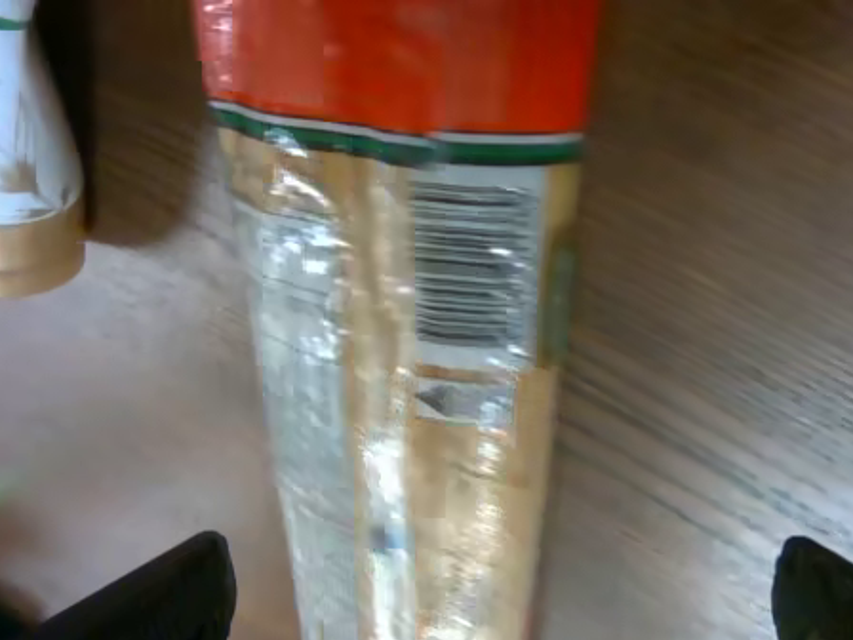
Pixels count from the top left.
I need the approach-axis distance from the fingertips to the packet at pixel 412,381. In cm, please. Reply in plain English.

Around 5.3 centimetres to go.

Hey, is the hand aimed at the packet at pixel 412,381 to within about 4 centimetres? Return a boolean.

True

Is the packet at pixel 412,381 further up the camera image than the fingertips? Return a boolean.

True.

